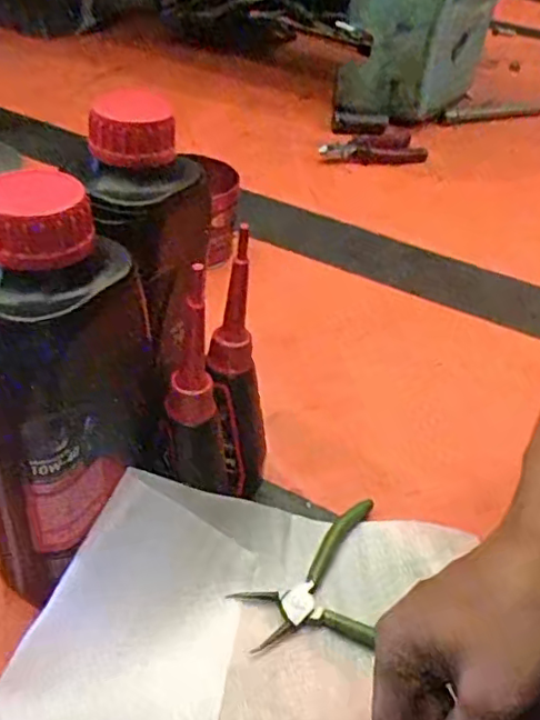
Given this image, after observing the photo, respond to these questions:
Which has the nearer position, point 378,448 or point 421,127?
point 378,448

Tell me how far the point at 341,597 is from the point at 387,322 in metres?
0.311

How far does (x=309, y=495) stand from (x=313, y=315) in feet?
0.721

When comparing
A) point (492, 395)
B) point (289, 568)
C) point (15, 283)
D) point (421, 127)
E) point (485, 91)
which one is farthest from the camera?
point (485, 91)

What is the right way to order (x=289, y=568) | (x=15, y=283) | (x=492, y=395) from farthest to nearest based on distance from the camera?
(x=492, y=395)
(x=289, y=568)
(x=15, y=283)

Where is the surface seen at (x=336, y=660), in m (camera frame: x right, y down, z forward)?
(0.038, 0.170, 0.372)

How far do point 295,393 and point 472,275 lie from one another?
275 millimetres

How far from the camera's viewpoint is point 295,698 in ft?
1.157

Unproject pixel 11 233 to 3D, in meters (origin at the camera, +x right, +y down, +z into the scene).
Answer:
(-0.099, -0.048, 0.255)

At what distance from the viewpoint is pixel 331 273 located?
0.697 meters

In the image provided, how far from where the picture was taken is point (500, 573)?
0.279 m

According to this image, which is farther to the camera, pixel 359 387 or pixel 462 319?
pixel 462 319

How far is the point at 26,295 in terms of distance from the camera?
260mm

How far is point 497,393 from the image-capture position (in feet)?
1.895

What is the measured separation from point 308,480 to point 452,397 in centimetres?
16.8

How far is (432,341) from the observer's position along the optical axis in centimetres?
63.4

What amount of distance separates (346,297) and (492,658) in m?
0.442

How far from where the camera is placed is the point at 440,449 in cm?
52.3

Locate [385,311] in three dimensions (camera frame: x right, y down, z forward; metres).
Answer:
(0.109, -0.045, 0.658)

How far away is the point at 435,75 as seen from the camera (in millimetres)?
1083

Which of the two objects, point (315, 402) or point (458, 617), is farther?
point (315, 402)

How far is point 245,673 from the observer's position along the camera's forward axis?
1.181 ft

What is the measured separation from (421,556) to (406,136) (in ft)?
2.450
